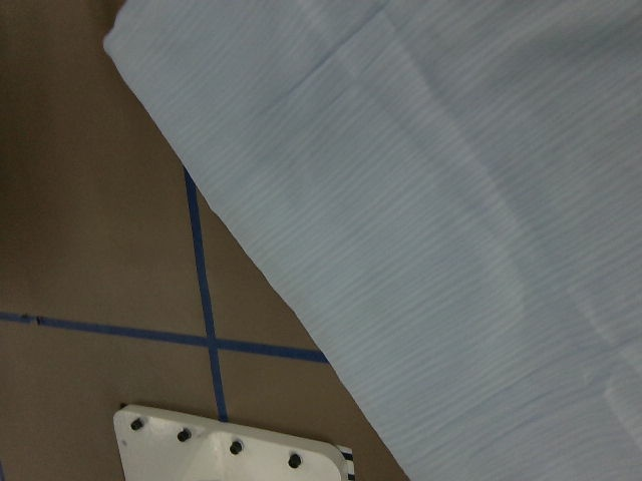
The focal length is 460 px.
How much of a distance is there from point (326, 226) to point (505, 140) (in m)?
0.133

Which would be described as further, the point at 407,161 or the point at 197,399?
the point at 197,399

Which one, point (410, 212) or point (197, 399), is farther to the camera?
point (197, 399)

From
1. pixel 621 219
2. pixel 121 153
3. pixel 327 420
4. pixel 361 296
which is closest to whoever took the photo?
pixel 621 219

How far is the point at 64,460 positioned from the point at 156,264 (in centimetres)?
31.1

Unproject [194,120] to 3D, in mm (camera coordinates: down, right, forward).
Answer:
(-93, -101, 366)

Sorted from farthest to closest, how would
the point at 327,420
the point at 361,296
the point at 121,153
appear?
the point at 121,153 → the point at 327,420 → the point at 361,296

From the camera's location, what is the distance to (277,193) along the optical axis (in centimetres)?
35.4

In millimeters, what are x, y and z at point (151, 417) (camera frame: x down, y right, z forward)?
(173, -165, 449)

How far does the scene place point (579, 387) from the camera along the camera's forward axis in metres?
0.294

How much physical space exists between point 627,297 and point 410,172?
5.90 inches

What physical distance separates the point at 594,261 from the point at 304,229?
19.0 cm

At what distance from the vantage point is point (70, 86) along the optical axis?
0.415 meters

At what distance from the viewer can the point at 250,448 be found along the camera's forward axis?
0.405 m

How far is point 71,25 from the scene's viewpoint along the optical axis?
0.398 m

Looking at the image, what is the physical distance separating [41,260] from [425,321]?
402mm

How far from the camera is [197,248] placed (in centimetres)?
39.6

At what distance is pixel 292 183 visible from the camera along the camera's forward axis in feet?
1.148

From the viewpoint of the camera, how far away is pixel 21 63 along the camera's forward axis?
0.435 meters

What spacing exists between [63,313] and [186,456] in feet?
0.651

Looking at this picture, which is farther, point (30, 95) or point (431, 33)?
point (30, 95)

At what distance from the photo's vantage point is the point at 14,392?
553 mm

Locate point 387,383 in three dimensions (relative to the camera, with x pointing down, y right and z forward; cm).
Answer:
(10.7, 4.8, 34.2)
